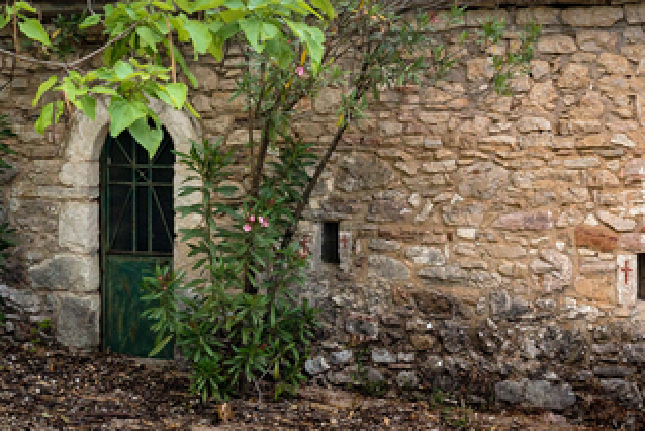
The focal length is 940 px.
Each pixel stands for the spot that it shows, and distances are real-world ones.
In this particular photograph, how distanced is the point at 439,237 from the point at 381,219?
1.33 ft

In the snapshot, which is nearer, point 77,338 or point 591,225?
point 591,225

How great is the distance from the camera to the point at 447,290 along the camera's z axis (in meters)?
5.88

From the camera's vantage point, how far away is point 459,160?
5765mm

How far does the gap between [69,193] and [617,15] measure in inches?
155

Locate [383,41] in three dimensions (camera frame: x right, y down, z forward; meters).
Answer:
(0.35, -1.00, 5.37)

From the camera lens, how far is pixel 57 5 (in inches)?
250

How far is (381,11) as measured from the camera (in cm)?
520

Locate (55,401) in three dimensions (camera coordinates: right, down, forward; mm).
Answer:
(-1549, 1076, 5891)

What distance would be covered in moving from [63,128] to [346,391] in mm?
2691

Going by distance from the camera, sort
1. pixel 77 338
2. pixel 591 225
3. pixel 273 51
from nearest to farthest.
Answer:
pixel 273 51, pixel 591 225, pixel 77 338

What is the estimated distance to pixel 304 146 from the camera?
5.88m

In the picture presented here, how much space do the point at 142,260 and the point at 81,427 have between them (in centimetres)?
180

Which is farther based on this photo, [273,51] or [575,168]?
[575,168]

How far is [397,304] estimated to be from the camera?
6049mm

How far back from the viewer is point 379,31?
5.48m

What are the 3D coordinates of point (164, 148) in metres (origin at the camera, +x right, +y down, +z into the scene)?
(-1.11, -0.49, 6.88)

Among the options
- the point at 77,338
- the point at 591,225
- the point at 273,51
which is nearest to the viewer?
the point at 273,51

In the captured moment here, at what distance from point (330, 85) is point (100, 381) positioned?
2.41 metres

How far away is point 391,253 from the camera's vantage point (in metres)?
6.02

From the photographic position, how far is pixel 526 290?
5680mm

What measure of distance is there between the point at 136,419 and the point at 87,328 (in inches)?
64.4
